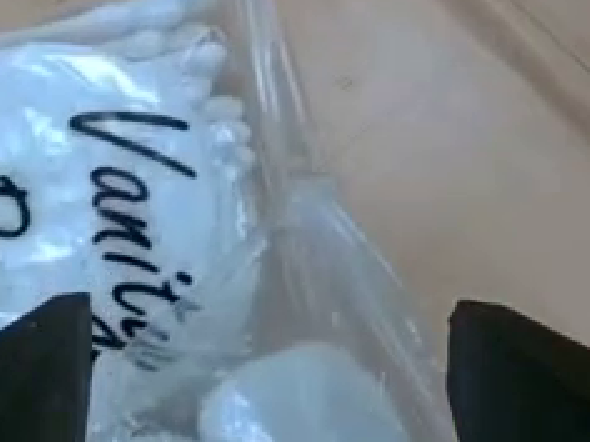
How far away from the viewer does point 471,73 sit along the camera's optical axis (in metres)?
0.151

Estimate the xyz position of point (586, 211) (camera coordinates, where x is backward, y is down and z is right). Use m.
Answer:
(-0.148, -0.002, 0.050)

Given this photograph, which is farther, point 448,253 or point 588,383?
point 448,253

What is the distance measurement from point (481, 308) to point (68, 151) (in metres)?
0.067

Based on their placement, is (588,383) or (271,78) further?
(271,78)

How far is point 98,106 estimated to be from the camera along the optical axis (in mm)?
130

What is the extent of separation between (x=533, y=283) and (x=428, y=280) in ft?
0.058

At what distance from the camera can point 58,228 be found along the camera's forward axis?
0.411 ft

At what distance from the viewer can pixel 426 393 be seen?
14.5cm

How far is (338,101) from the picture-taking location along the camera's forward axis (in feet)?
0.497

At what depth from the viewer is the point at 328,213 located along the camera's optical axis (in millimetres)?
149

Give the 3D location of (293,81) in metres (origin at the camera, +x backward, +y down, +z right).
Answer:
(-0.152, -0.026, -0.001)

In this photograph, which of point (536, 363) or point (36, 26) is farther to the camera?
point (36, 26)

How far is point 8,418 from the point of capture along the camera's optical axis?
7.1cm

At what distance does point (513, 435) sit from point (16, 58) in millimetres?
94

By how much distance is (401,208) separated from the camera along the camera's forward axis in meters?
0.149
